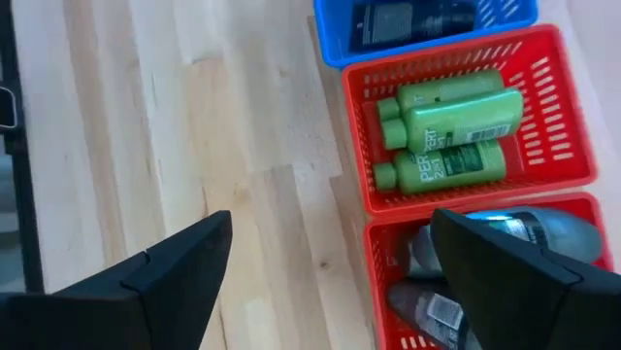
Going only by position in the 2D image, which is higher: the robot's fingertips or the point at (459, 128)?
the point at (459, 128)
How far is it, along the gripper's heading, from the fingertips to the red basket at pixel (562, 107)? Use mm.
about 127 mm
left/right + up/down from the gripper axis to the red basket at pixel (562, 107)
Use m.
right: 0.167 m and up: 0.023 m
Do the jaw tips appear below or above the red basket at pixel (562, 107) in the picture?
below
